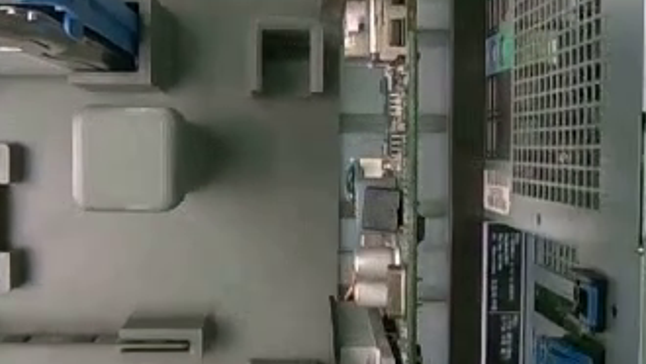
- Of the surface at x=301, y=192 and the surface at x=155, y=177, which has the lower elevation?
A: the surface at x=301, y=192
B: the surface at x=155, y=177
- A
